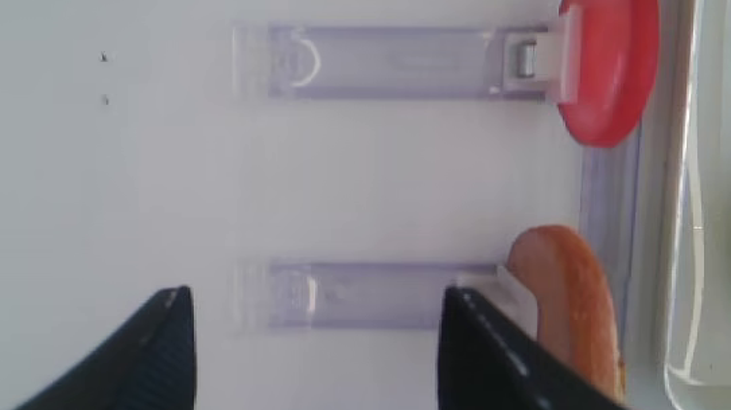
In the camera picture, the jaws need to travel toward the tomato slice located at (610,45) by going up.
To reach the tomato slice located at (610,45), the hand has to go right.
The along-axis distance from the fingertips to the tomato slice located at (610,45) works out to 135 millimetres.
